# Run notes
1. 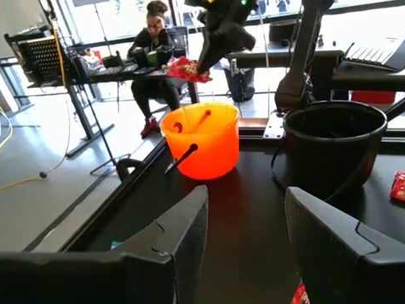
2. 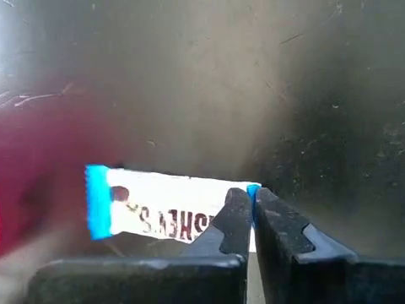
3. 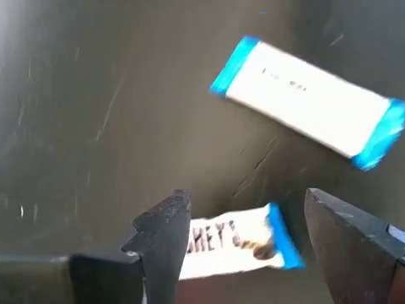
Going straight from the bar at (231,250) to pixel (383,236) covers 0.1 meters.
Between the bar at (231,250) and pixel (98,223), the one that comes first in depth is the bar at (231,250).
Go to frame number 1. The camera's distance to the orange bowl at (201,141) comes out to 0.5 meters.
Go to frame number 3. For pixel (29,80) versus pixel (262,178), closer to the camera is pixel (262,178).
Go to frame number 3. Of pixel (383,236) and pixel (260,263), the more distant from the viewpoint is pixel (260,263).
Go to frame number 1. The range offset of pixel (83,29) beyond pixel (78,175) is 1.0 meters.
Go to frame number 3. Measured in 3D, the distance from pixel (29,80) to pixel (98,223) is 0.1 meters.
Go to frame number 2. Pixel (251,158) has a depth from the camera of 0.1 meters.
